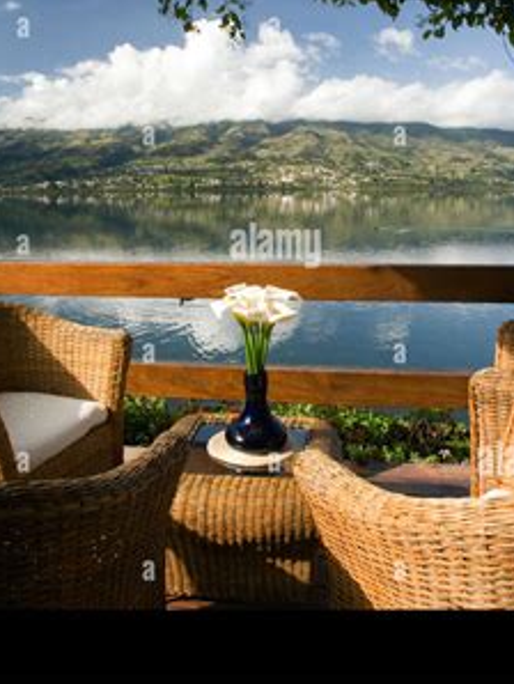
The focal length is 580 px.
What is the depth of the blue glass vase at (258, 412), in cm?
182.3
